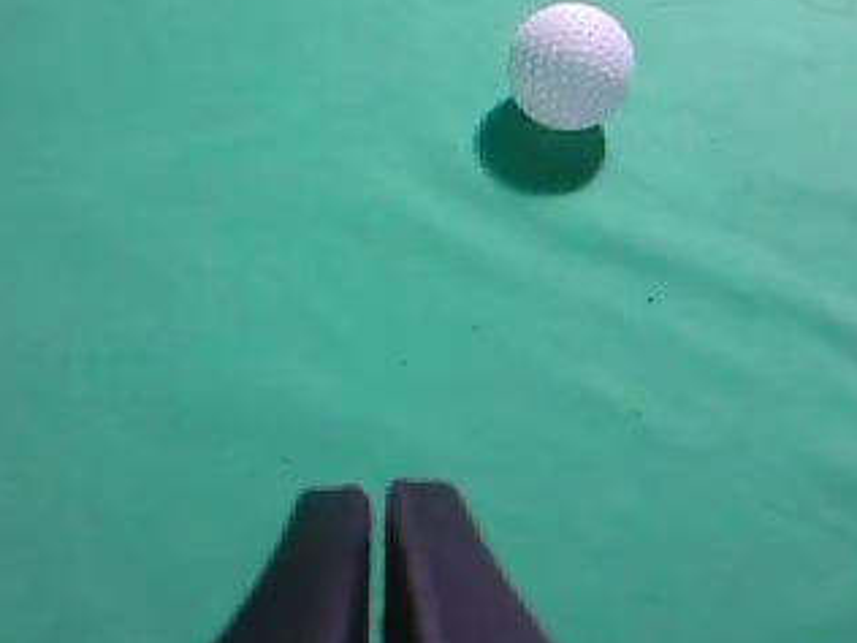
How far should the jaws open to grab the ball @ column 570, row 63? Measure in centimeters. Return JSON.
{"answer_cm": 3.9}
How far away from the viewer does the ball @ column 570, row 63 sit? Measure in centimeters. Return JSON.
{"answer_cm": 40.7}
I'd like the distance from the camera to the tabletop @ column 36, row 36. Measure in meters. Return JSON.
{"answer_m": 0.446}
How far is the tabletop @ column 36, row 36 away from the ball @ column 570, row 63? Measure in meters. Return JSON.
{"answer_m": 0.177}
